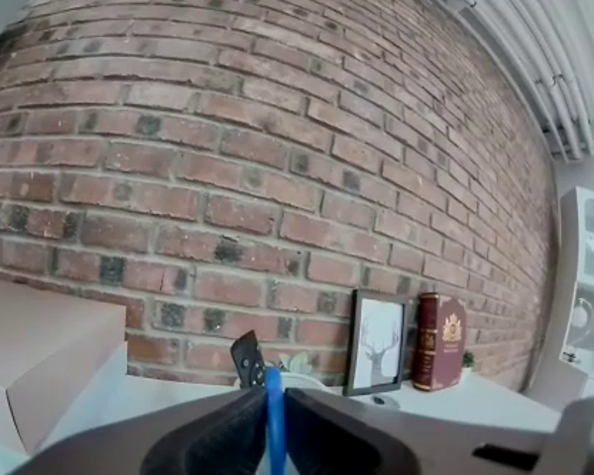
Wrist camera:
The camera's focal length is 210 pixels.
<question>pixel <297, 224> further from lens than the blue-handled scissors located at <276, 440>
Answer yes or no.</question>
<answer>yes</answer>
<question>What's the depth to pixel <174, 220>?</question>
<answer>30.2 cm</answer>
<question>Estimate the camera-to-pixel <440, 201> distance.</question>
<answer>53.3 cm</answer>
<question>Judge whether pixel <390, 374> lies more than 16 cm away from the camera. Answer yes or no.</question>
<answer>yes</answer>
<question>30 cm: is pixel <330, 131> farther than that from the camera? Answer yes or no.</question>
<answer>yes</answer>
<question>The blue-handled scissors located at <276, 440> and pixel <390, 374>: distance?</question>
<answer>41.6 cm</answer>
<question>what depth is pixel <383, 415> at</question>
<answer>5.8 cm</answer>
